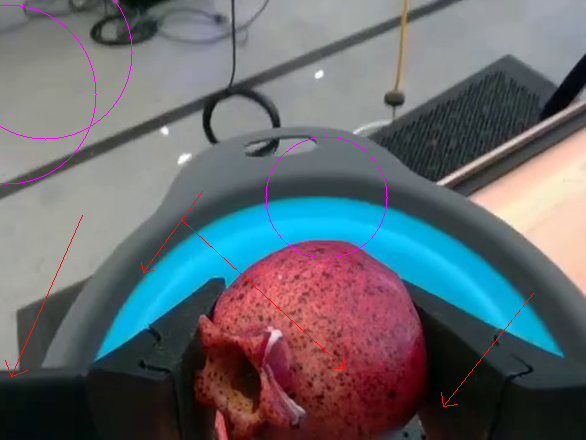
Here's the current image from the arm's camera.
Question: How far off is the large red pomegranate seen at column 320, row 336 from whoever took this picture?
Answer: 7.1 centimeters

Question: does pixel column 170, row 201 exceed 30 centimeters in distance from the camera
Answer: nope

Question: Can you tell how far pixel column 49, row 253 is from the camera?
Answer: 130.6 centimeters

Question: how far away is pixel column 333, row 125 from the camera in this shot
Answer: 162.9 centimeters

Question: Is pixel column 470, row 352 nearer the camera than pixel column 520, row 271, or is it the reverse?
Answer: pixel column 470, row 352

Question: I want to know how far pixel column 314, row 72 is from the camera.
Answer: 179.3 centimeters

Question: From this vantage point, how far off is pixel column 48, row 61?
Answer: 181.6 centimeters

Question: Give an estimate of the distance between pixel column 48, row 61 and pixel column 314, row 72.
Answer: 126.4 centimeters

